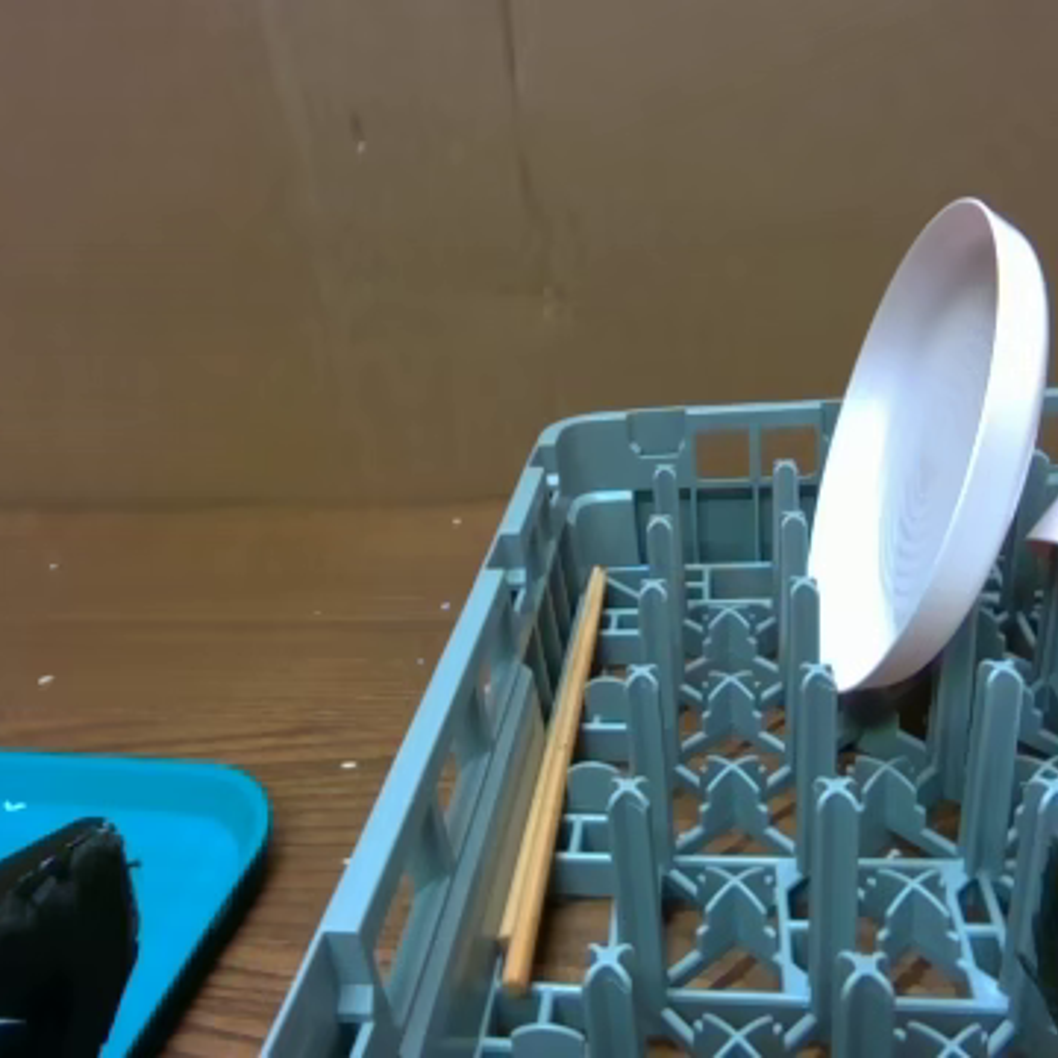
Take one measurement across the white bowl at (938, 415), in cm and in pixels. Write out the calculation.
Actual size ≈ 15.5 cm
Opposite edges: (863, 686), (996, 219)
Size in the image = √((996 − 863)² + (686 − 219)²) = 486 px
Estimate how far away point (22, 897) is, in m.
0.077
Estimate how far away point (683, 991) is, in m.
0.270
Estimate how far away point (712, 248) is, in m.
0.566
